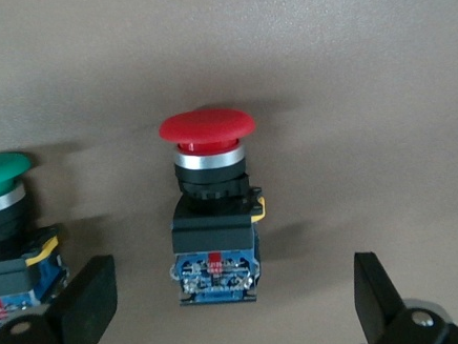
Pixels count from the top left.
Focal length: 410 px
Operator: How big is the red button along its longest side?
[a] 38 millimeters
[b] 24 millimeters
Robot: a
Operator: Estimate how far from the lens the red button is.
[a] 160 millimeters
[b] 273 millimeters
[c] 789 millimeters
[d] 464 millimeters
Robot: a
